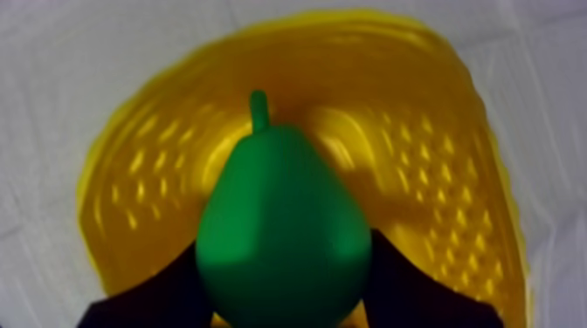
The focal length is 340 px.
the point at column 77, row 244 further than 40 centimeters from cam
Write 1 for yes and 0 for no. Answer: 0
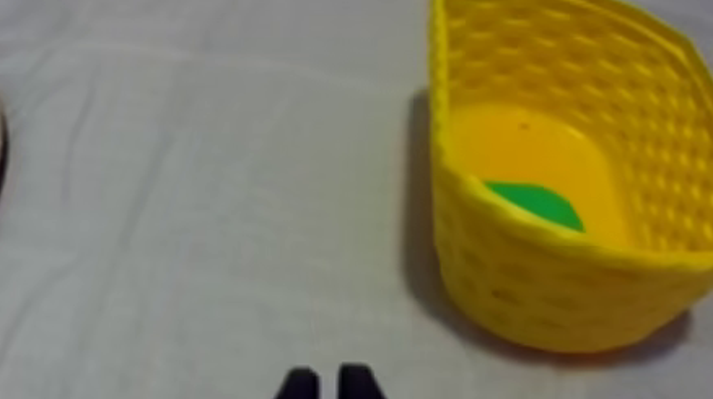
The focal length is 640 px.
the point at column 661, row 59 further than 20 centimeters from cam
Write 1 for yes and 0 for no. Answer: 1
